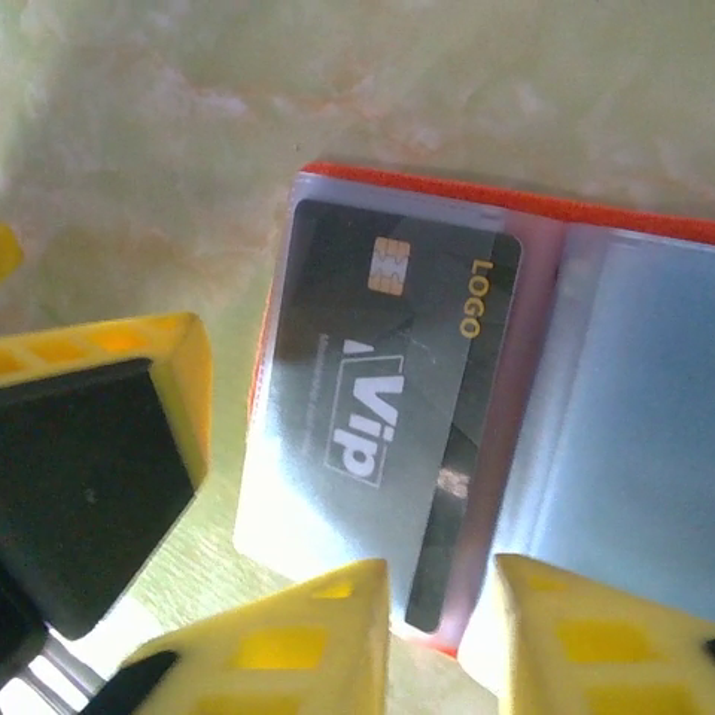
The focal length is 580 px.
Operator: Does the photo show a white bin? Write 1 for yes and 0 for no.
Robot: 0
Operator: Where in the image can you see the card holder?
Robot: x=709, y=432
